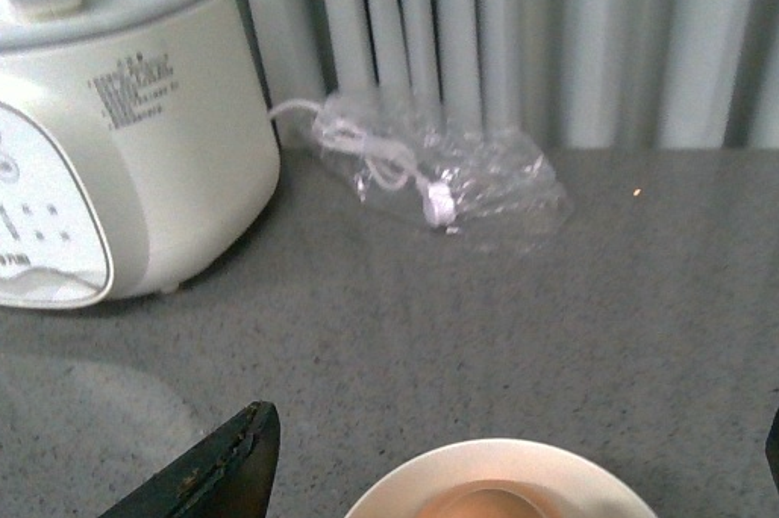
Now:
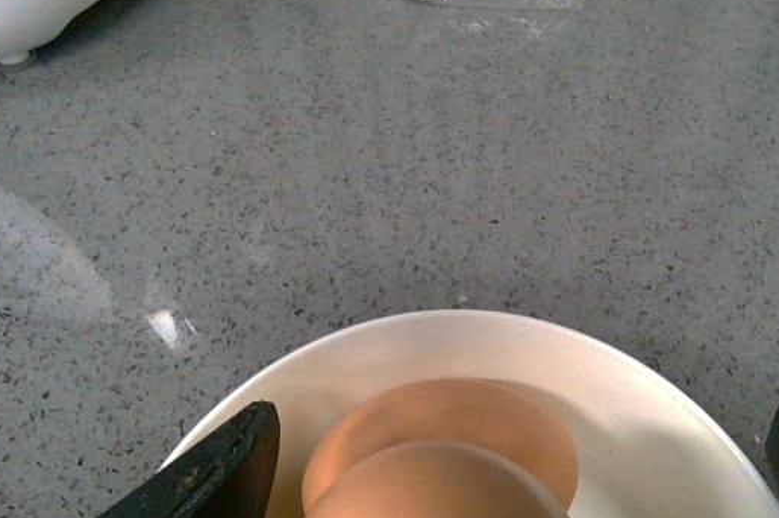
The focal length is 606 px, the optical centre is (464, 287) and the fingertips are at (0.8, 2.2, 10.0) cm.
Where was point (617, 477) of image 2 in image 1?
out of view
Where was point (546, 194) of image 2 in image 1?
[539, 366]
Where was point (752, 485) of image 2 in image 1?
out of view
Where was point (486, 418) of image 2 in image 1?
[509, 490]
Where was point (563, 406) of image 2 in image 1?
[555, 495]
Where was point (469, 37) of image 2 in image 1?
[479, 258]
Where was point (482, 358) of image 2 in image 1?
[504, 467]
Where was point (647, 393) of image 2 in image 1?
[602, 480]
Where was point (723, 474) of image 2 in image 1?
out of view
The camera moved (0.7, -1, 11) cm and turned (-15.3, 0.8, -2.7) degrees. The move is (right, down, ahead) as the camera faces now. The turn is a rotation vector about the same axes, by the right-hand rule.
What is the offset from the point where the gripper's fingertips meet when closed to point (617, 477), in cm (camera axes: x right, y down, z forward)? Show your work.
Match in image 1: out of view, so can't triangulate
Depth ≈ 12.7 cm
Right of the camera = (x - centre x) × depth / focal length = (617 - 464) × 12.7 / 606 = 3.2 cm
Down from the camera = (y - centre y) × depth / focal length = (477 - 287) × 12.7 / 606 = 4.0 cm
Offset = (right, down, depth) - fingertips = (3.2, 4.0, 12.7) - (0.8, 2.2, 10.0) = (2.4, 1.8, 2.7) cm
Between the fingers? no
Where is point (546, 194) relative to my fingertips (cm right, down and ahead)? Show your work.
Match in image 1: (539, 366)
Lens distortion: small, but there's too little parallax to triangulate reliably
Depth ≈ 22.0 cm
Right of the camera = (x - centre x) × depth / focal length = (546 - 464) × 22.0 / 606 = 3.0 cm
Down from the camera = (y - centre y) × depth / focal length = (194 - 287) × 22.0 / 606 = -3.4 cm
Offset = (right, down, depth) - fingertips = (3.0, -3.4, 22.0) - (0.8, 2.2, 10.0) = (2.2, -5.6, 12.0) cm
Between the fingers? no
